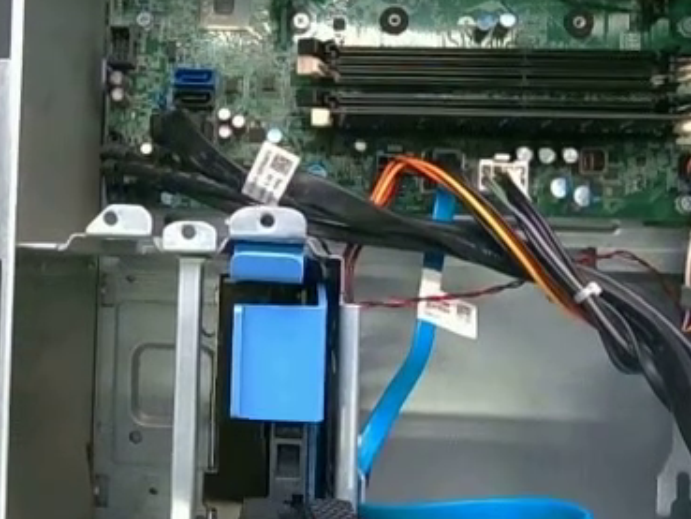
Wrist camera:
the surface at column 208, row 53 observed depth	30.7 centimetres.
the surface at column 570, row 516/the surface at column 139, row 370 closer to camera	The surface at column 570, row 516.
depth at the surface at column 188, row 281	17.1 centimetres.
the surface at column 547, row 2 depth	31.6 centimetres.
